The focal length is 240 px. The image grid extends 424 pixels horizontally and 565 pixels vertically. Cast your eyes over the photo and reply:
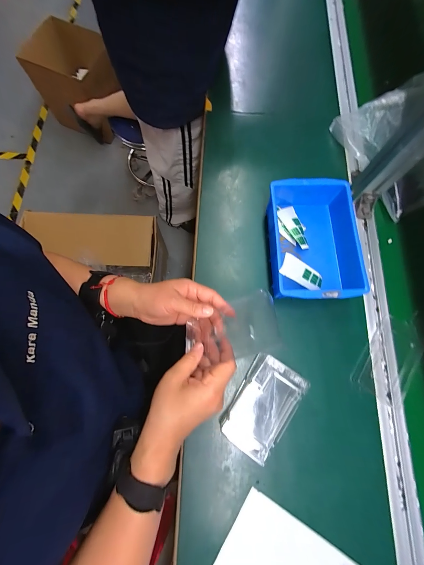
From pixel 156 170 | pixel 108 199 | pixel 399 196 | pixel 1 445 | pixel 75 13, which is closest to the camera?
pixel 1 445

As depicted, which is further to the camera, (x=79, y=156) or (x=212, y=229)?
(x=79, y=156)

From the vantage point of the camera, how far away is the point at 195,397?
25.7 centimetres

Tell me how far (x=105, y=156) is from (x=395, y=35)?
132.4 centimetres

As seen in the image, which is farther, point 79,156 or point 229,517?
point 79,156

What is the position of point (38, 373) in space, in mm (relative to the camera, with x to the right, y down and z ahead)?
(-159, 83, 217)

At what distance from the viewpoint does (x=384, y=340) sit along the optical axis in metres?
0.388

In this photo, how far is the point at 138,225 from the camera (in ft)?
2.804

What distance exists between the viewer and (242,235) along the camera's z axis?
17.12 inches

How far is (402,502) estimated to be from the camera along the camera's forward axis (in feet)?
1.108

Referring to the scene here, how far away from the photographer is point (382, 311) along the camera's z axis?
40.6cm

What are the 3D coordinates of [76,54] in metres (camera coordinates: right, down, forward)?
(-0.668, -1.129, 1.171)

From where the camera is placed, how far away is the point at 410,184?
0.428 metres

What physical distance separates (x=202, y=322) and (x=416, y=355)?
35.1cm

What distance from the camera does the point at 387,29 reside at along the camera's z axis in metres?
0.799

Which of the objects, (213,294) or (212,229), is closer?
(213,294)

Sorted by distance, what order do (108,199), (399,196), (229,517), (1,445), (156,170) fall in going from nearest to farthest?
(1,445)
(229,517)
(399,196)
(156,170)
(108,199)

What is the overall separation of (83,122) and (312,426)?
1.192m

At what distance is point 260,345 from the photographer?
41.4 centimetres

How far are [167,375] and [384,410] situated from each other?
0.340 meters

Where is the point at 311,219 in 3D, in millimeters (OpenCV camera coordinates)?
(187, -118, 447)

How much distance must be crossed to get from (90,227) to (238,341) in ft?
2.337

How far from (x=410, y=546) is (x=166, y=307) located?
0.463 metres
